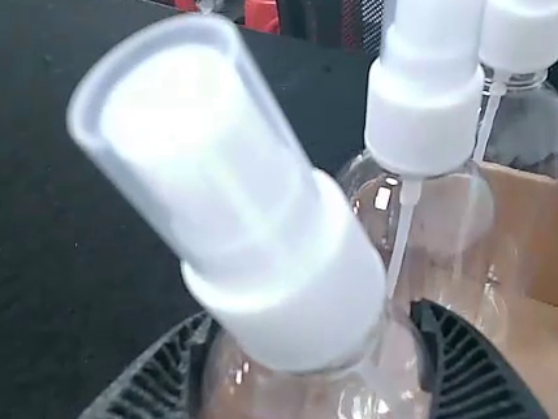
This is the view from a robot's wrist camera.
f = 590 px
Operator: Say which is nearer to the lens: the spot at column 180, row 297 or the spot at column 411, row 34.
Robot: the spot at column 411, row 34
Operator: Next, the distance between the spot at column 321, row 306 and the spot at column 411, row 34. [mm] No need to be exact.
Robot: 52 millimeters
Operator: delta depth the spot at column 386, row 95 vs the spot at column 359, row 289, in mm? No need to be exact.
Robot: 21 millimeters
